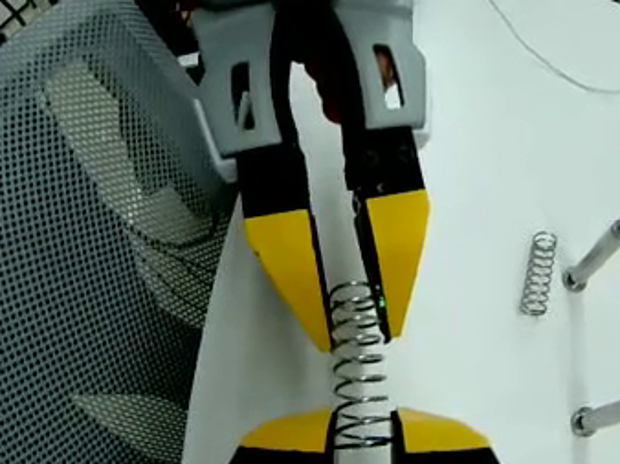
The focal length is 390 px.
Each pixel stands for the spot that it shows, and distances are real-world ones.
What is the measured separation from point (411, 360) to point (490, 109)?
0.714ft

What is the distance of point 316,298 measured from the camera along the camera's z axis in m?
0.118

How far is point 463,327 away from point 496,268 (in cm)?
4.3

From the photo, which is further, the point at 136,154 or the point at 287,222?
the point at 136,154

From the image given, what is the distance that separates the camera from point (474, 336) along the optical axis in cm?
18.3

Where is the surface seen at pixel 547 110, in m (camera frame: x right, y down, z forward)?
(0.203, -0.107, 0.279)

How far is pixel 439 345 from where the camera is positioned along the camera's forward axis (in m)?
0.183

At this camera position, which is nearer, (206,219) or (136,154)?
(136,154)

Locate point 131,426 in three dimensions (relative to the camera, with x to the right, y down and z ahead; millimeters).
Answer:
(-100, 103, 174)

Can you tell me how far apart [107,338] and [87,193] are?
74 millimetres

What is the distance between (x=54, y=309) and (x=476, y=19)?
0.486 m

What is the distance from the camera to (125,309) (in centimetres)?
19.2

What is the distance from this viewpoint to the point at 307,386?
0.179m

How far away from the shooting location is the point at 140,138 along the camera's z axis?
0.208 metres

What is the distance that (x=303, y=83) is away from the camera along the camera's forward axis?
31.6 cm

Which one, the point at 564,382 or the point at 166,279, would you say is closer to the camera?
the point at 564,382

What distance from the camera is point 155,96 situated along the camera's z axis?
21.2 cm
